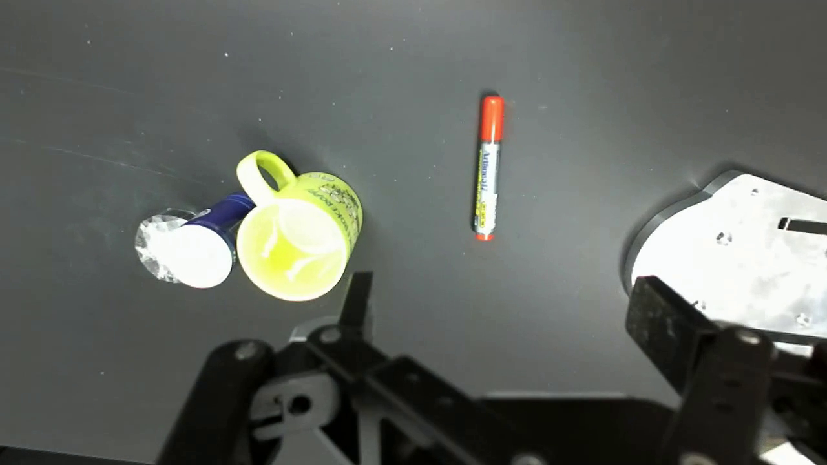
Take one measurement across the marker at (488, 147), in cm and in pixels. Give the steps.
Actual size ~ 13.5 cm
Edges: (482, 240), (493, 93)
Apparent size = sqrt((493 - 482)**2 + (240 - 93)**2) = 147 px
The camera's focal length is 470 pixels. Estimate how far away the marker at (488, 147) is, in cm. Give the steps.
Distance = focal length * actual size / apparent size = 470 * 13.5 / 147 = 43.2 cm
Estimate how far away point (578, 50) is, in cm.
40.4
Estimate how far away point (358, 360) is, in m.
0.10
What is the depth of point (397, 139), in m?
0.43
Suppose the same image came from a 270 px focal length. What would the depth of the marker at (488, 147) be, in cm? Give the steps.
Distance = focal length * actual size / apparent size = 270 * 13.5 / 147 = 24.8 cm
